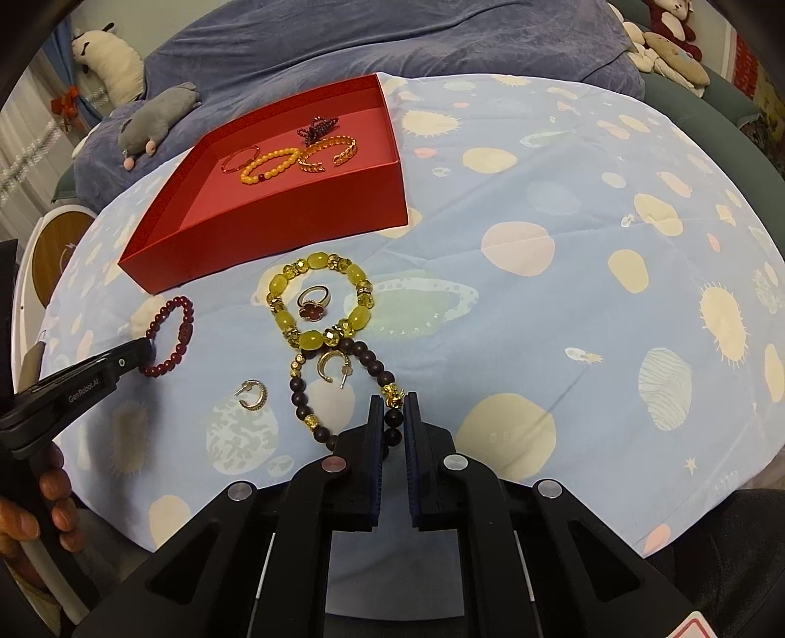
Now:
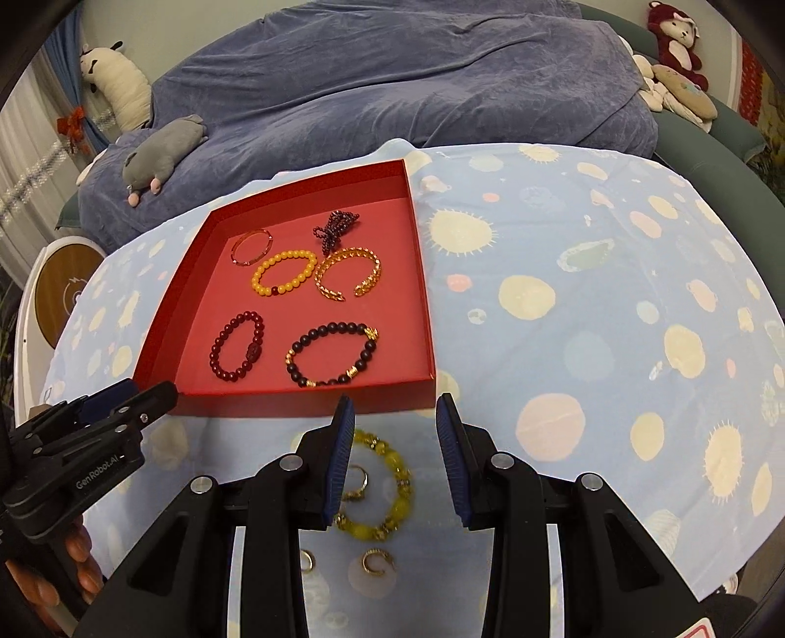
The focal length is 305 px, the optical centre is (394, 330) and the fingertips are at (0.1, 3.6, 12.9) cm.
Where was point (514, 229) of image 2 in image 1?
[480, 121]
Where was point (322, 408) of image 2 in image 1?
[293, 235]
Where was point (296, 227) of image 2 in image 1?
[281, 139]
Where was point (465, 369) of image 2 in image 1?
[428, 201]
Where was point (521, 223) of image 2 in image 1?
[487, 118]
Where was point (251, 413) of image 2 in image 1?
[226, 262]
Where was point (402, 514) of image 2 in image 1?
[359, 324]
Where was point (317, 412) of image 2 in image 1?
[288, 243]
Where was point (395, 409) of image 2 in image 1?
[361, 232]
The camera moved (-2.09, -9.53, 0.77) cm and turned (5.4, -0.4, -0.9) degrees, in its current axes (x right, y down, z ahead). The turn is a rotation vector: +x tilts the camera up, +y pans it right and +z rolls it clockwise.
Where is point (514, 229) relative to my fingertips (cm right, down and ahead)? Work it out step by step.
In image 1: (480, 121)
Lens distortion: too large to triangulate
Depth ≈ 26.7 cm
Right of the camera ≈ 11.6 cm
Down from the camera ≈ -9.7 cm
Offset = (right, down, depth) − fingertips = (11.6, -9.7, 26.7) − (0.1, 3.6, 12.9) = (11.5, -13.3, 13.8) cm
Would the fingertips close on that exact spot? no
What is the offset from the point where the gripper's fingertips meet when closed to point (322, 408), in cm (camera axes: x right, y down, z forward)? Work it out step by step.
In image 1: (293, 235)
Lens distortion: too large to triangulate
Depth ≈ 17.9 cm
Right of the camera ≈ -4.4 cm
Down from the camera ≈ 4.8 cm
Offset = (right, down, depth) − fingertips = (-4.4, 4.8, 17.9) − (0.1, 3.6, 12.9) = (-4.5, 1.2, 5.0) cm
Would the fingertips close on that exact spot? no
